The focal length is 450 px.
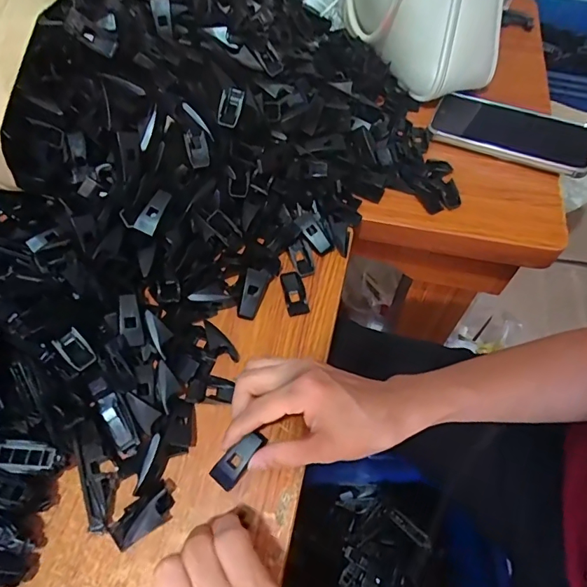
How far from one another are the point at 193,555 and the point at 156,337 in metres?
0.158

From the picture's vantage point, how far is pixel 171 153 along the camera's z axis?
39.7 cm

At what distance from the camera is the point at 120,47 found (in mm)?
388

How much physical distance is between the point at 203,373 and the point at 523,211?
346 mm

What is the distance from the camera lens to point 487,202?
0.455m

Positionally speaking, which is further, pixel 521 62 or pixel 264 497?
pixel 521 62

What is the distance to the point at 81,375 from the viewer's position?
328 millimetres

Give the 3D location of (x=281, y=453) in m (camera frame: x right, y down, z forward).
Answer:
(-0.008, 0.107, 0.300)

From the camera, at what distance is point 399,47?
524 millimetres

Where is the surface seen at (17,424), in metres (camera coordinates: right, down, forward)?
(-0.180, 0.085, 0.295)

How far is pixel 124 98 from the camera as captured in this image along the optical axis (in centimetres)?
37.2

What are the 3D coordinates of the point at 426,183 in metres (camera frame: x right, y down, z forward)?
(0.135, -0.112, 0.457)

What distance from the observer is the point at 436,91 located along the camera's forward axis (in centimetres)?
50.1

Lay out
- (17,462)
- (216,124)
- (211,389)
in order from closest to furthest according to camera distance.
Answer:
(17,462)
(211,389)
(216,124)

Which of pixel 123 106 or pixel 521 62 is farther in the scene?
pixel 521 62

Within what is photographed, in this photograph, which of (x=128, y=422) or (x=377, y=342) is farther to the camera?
(x=377, y=342)

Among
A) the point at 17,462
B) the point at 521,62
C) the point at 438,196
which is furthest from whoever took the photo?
the point at 521,62

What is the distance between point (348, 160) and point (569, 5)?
1225 millimetres

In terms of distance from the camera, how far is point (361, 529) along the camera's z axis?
0.687 meters

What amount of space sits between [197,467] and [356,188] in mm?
298

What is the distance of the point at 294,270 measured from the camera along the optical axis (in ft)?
1.333

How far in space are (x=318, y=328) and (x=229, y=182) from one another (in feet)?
0.505

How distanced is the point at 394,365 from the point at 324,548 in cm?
32.2
